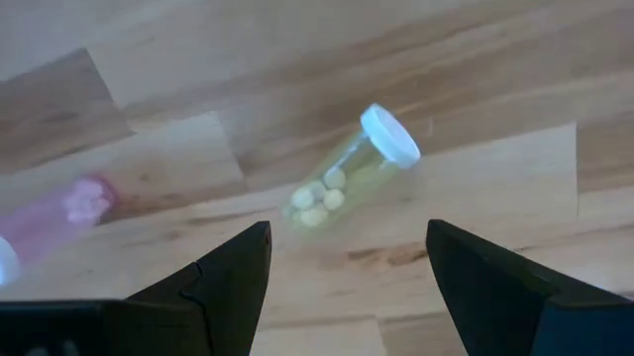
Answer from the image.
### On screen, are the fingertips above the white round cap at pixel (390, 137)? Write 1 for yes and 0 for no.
0.

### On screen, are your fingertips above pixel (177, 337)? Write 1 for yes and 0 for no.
1.

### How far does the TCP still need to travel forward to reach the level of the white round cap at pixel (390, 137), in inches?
Around 0.7 inches forward.

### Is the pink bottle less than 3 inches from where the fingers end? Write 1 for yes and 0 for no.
0

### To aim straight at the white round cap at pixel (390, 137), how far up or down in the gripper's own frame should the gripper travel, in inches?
1.1 inches up relative to the gripper axis.

